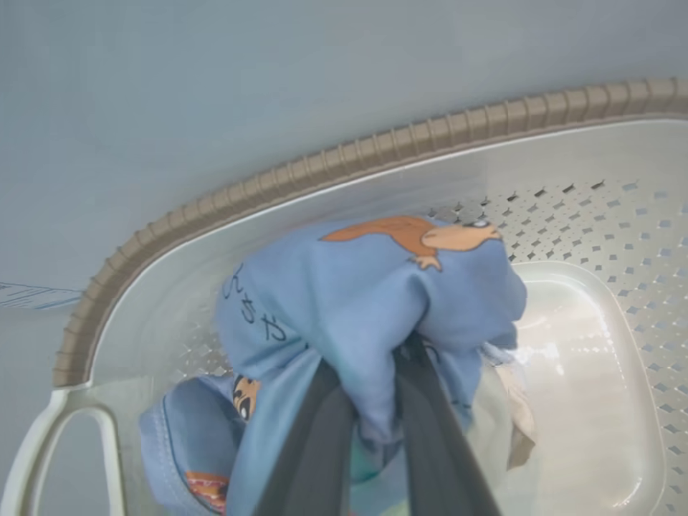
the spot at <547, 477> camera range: 0.212 m
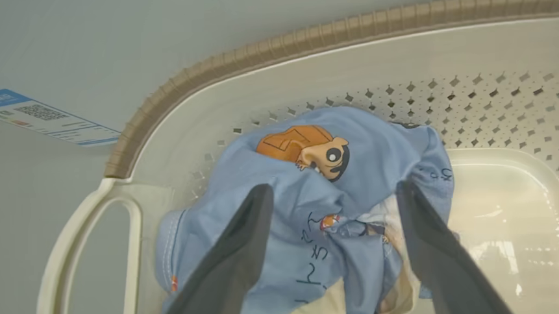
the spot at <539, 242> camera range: 0.222 m
